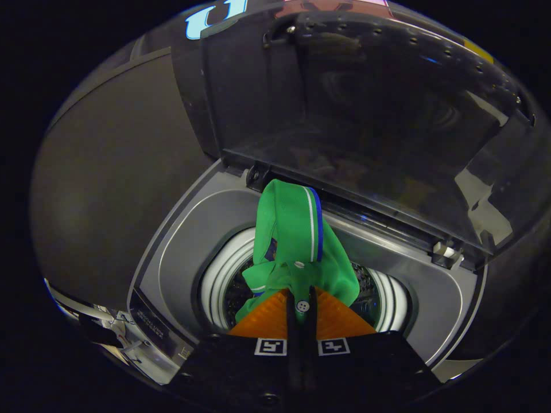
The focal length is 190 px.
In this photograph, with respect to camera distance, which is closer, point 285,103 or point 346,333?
point 346,333

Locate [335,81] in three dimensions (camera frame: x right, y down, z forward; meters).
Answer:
(0.043, -0.120, 0.112)

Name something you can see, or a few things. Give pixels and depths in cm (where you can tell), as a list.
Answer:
- green shirt (299, 241): 14.5 cm
- dark drum (231, 295)
- washing machine (185, 229)

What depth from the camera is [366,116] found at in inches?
4.86

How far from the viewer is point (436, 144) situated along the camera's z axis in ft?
0.325

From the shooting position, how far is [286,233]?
0.486ft

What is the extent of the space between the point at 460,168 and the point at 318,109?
146 millimetres

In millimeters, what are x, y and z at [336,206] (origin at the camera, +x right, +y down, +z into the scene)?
(73, -1, 217)

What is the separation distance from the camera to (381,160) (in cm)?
14.8

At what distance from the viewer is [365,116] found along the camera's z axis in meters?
0.125

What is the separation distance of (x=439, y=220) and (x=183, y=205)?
0.316m

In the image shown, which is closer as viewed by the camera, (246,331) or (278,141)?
(246,331)

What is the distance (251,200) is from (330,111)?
15.6 centimetres

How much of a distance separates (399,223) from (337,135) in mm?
141

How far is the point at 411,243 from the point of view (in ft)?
0.565

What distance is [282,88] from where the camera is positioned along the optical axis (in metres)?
0.144

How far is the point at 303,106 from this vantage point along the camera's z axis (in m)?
0.151

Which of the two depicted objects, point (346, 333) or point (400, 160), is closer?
point (346, 333)
